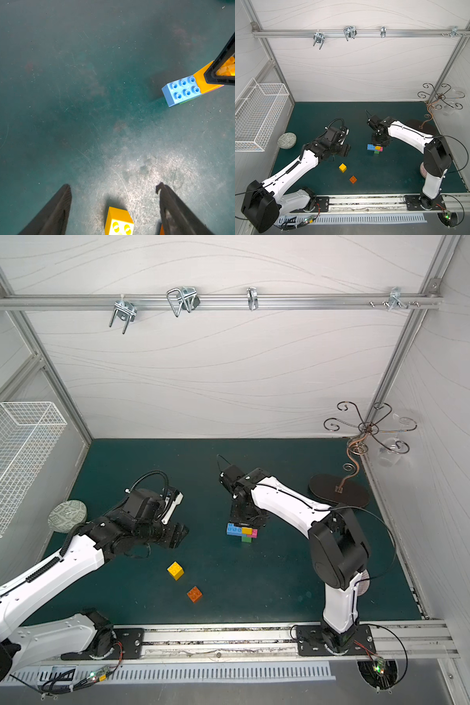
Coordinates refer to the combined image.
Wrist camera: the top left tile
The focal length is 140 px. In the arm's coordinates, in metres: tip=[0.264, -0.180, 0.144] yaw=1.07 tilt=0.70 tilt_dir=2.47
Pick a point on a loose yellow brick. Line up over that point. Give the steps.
Loose yellow brick: at (118, 224)
Going straight down, the gripper lands at: (103, 169)
Gap right in the picture ≈ 0.019 m
Gap up in the picture ≈ -0.062 m
Picture right, in the arm's axes = (cos(yaw), sin(yaw)) = (cos(1.07), sin(1.07)) = (0.480, 0.877)
Picture up, in the arm's axes = (-sin(yaw), cos(yaw)) = (-0.877, 0.480)
Move = gap right × picture right + gap up × picture up = 0.019 × (0.480, 0.877) + (-0.062) × (-0.877, 0.480) = (0.063, -0.013) m
New position = tip + move = (0.264, -0.180) + (0.063, -0.013) = (0.327, -0.193) m
Distance to move = √(0.063² + (-0.013)²) = 0.064 m
Lined up before moving (within 0.02 m)? 0.064 ≥ 0.02, so no
